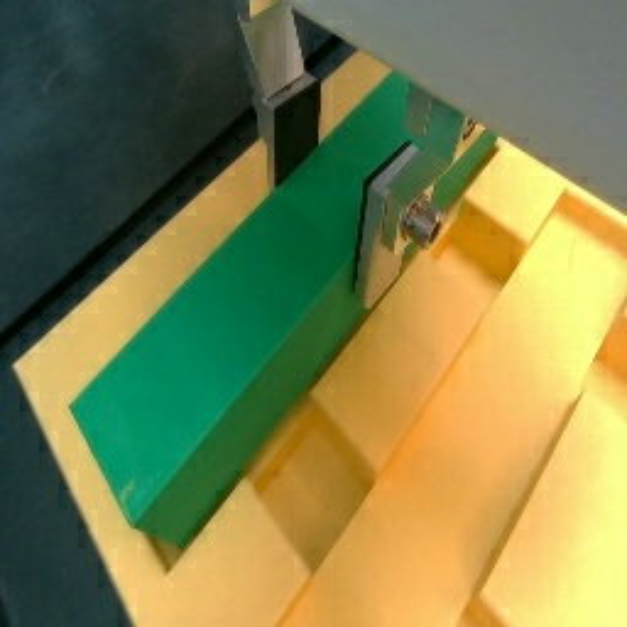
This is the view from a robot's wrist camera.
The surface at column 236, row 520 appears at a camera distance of 12.9 centimeters.
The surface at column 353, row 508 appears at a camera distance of 15.0 centimeters.
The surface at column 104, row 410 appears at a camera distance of 10.7 centimeters.
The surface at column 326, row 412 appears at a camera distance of 14.3 centimeters.
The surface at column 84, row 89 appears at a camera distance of 23.9 centimeters.
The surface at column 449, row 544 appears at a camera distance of 12.9 centimeters.
